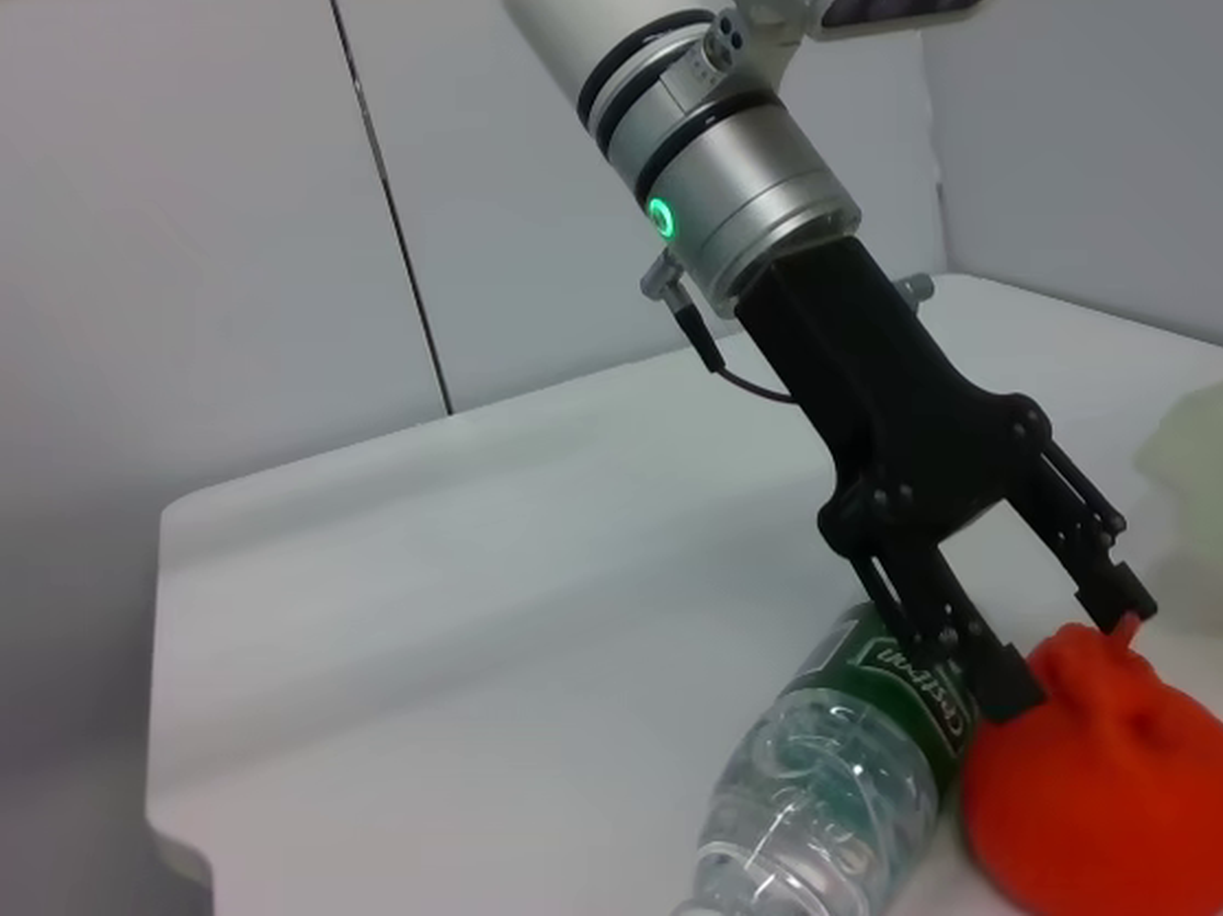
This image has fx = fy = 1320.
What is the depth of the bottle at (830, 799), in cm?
37.4
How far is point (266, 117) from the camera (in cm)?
85.6
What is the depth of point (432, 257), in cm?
91.6
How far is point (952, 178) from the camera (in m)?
1.007
